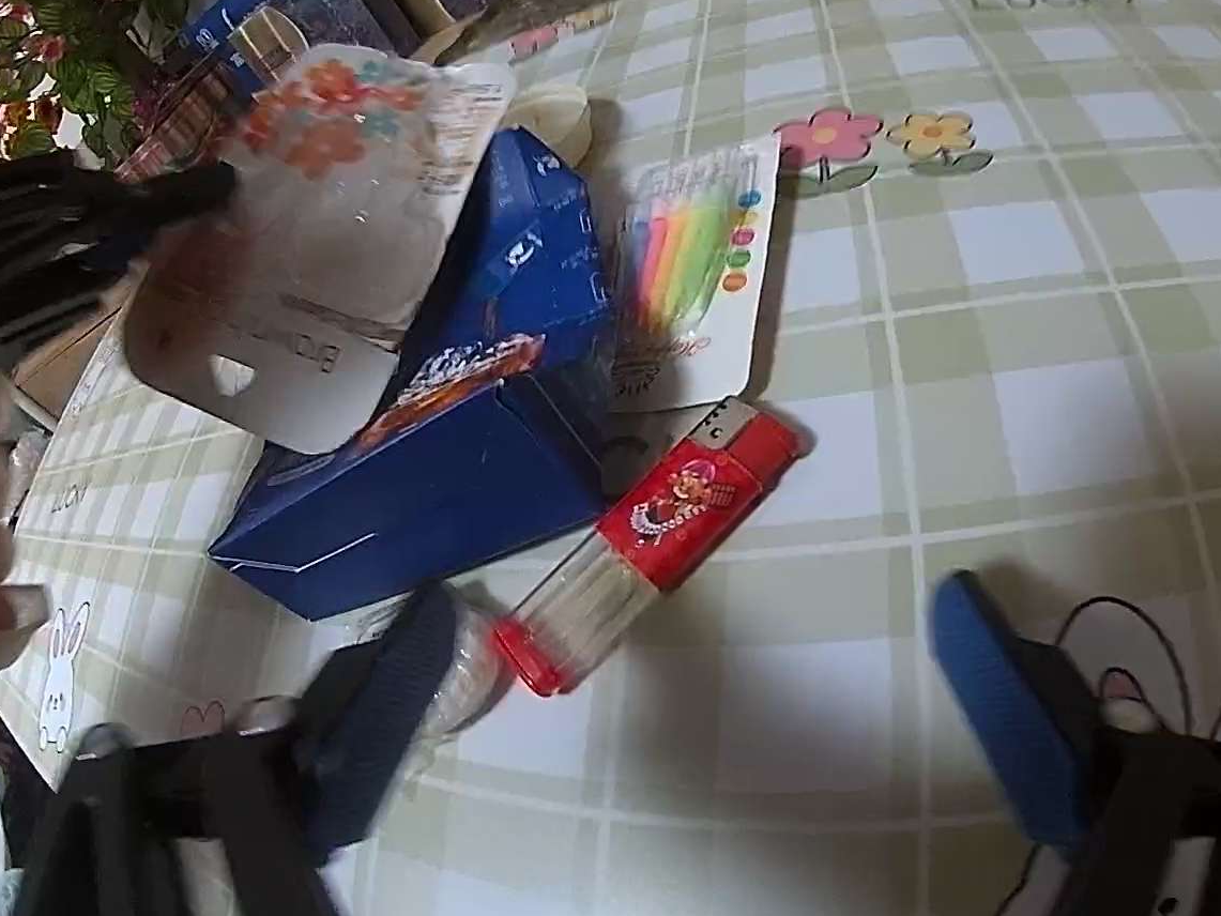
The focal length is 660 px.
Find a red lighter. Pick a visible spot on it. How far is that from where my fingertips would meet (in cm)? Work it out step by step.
Where the fingertips would meet: at (702, 588), depth ≈ 12.9 cm
Red lighter: at (662, 530), depth ≈ 14.5 cm
Forward = object depth − fingertip depth = 14.5 − 12.9 = 1.6 cm
Right of the fingertips ≈ -0.9 cm
Down from the fingertips ≈ -0.9 cm
Straight-line distance = √(forward² + right² + down²) = √(1.6² + (-0.9)² + (-0.9)²) = 2.0 cm
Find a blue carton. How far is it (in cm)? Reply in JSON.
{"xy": [478, 457], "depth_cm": 14.1}
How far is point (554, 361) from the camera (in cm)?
15.3
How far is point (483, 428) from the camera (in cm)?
13.6
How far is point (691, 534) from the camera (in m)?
0.14
